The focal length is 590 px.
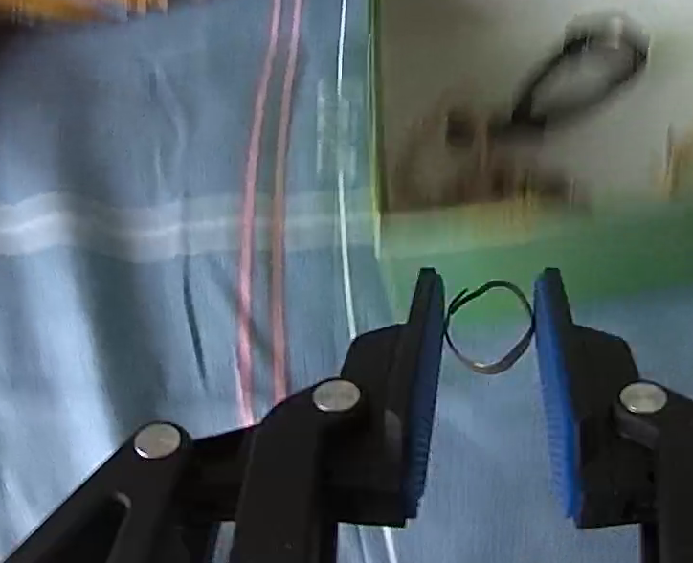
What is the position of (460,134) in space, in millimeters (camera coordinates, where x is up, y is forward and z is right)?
(71, 273, 55)

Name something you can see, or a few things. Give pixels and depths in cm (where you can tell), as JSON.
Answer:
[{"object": "watch", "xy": [582, 75], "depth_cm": 28.2}, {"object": "blue cloth", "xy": [55, 295], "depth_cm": 27.0}, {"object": "green box", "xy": [678, 247], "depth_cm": 17.8}, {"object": "thin dark band", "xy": [486, 333]}]

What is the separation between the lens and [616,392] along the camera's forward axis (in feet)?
0.265

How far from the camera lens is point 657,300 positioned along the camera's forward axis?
0.213 meters

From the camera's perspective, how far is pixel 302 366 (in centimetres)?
23.4

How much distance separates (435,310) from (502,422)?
118mm

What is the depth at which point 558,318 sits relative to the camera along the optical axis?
9.8cm

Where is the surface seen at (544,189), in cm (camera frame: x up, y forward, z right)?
(4.1, 25.0, 8.9)

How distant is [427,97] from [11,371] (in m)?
0.259

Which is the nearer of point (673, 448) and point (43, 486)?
point (673, 448)

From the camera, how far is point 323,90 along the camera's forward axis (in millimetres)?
316

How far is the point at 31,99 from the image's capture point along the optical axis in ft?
1.197

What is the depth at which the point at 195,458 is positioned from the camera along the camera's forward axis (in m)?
0.082

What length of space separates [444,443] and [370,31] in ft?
0.532

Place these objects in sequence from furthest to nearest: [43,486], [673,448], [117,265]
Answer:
[117,265]
[43,486]
[673,448]

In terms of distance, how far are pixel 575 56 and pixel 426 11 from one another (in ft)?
0.301

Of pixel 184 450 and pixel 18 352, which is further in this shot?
pixel 18 352

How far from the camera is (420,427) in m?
0.084
